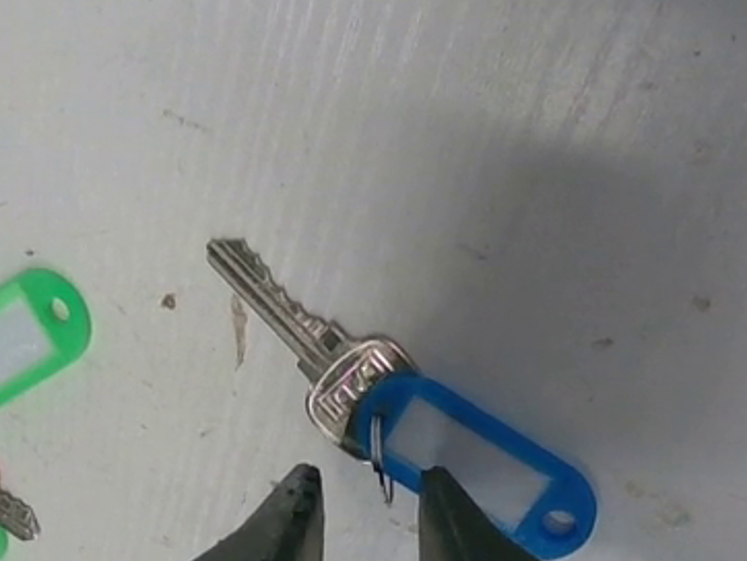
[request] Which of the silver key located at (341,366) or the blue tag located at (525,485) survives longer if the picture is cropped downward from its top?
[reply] the blue tag
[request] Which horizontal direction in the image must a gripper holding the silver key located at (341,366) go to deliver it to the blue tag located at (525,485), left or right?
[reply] right
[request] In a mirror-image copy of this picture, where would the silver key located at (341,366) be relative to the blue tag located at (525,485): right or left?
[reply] right
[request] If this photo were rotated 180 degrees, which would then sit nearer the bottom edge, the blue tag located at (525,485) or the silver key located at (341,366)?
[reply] the silver key
